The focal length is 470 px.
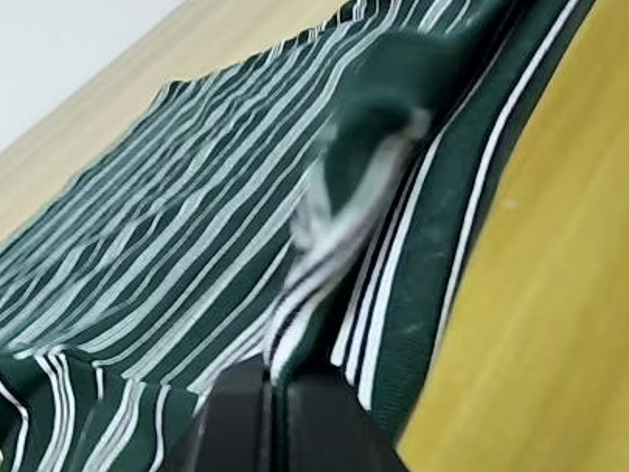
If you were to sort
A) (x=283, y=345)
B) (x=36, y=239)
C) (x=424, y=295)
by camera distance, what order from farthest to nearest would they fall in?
(x=36, y=239)
(x=424, y=295)
(x=283, y=345)

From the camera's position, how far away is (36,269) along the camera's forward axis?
310mm

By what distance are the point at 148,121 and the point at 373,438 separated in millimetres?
403

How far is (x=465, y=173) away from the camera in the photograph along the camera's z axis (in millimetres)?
168

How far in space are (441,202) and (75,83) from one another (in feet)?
2.405

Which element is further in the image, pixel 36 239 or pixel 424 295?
pixel 36 239

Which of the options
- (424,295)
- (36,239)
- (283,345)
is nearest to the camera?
(283,345)

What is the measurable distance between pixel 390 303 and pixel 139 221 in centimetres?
20.6

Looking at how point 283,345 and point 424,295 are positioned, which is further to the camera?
point 424,295

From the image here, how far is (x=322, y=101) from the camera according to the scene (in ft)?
0.956

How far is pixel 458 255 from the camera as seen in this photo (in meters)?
0.144

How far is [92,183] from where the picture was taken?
377 millimetres

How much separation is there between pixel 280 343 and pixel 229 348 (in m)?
0.087

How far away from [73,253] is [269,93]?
16.9 cm

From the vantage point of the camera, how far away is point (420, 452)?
0.340 ft

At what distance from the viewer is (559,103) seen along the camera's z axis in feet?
0.602

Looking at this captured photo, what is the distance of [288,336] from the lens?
0.286 ft

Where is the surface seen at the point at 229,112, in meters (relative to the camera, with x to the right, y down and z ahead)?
(-0.061, -0.086, 0.349)

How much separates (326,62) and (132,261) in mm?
174

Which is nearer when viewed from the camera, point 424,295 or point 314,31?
point 424,295

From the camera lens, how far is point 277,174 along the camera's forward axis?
0.259m

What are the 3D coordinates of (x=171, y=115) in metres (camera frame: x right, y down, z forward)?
(-0.120, -0.099, 0.405)

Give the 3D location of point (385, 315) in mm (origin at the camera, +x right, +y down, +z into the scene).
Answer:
(19, 22, 129)
